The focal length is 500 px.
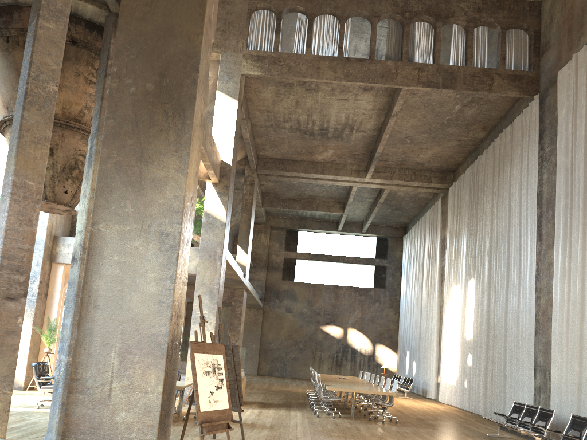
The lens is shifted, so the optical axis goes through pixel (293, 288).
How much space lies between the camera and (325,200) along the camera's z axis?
85.3 feet

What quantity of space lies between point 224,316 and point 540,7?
20996 mm

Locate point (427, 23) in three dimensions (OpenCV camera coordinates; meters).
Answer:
(3.73, -7.39, 14.05)

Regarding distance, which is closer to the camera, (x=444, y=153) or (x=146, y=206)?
(x=146, y=206)

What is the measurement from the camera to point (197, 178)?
260 inches

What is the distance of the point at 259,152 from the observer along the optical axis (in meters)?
20.3

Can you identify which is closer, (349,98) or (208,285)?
(208,285)

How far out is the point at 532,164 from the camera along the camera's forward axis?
43.1ft

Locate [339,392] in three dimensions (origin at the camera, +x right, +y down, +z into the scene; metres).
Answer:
(1.51, 3.43, 16.50)

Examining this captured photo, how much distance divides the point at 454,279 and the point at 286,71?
997cm

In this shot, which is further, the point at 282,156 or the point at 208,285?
the point at 282,156

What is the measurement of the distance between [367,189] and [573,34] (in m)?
12.3

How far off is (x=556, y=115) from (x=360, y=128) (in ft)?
21.8

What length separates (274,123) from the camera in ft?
57.8

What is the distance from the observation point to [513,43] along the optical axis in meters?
14.0

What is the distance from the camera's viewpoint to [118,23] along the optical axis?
632 cm

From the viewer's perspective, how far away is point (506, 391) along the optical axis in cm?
1361

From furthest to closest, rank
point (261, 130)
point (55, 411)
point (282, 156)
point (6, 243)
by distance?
point (282, 156) → point (261, 130) → point (55, 411) → point (6, 243)

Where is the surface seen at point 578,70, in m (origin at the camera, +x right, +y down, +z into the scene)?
(6.32, -4.83, 11.16)

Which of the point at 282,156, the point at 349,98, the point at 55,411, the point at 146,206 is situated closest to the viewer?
the point at 146,206

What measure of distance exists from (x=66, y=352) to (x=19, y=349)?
271 inches

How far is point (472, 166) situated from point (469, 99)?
11.4ft

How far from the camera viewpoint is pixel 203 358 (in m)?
5.94
